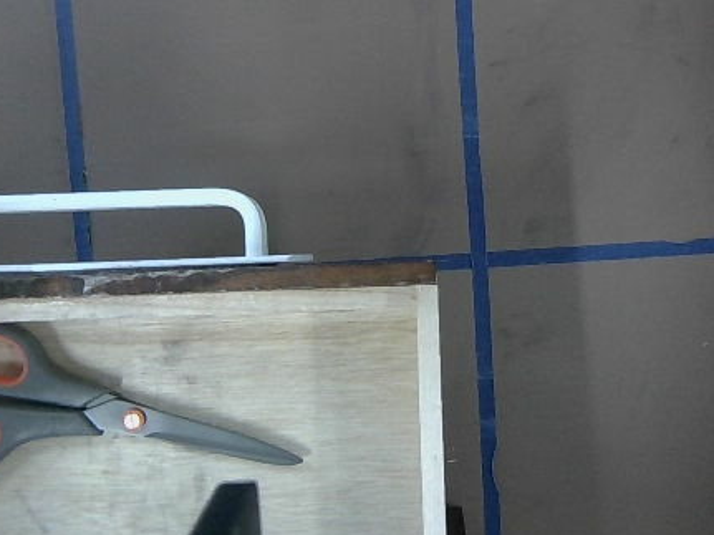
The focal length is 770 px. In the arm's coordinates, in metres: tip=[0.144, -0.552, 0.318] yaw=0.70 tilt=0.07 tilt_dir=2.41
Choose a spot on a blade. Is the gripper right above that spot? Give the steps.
Blade: at (116, 414)
Spot straight below the gripper: (457, 294)
Offset right in the image ~ -0.163 m
Offset up in the image ~ -0.039 m
Image right, in the arm's axes = (cos(yaw), sin(yaw)) = (cos(0.70), sin(0.70)) = (0.765, 0.644)
Image up, in the arm's axes = (-sin(yaw), cos(yaw)) = (-0.644, 0.765)
Move = offset right * image right + offset up * image up = -0.163 * (0.765, 0.644) + (-0.039) * (-0.644, 0.765) = (-0.100, -0.135) m
Goal = tip + move = (0.144, -0.552) + (-0.100, -0.135) = (0.044, -0.687) m
Distance to move = sqrt((-0.100)**2 + (-0.135)**2) = 0.168 m
Lined up (within 0.02 m)? 0.168 >= 0.02, so no
